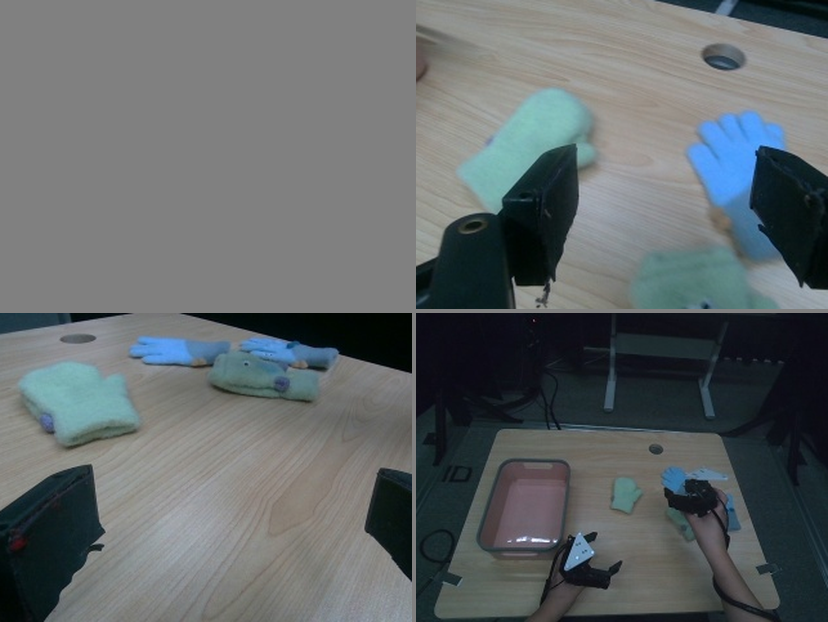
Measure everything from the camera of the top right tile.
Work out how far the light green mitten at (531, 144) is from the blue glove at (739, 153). I get 16.8 cm.
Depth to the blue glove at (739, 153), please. About 23.9 cm from the camera.
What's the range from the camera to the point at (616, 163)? Roughly 25.0 cm from the viewpoint.
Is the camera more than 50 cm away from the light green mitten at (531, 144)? no
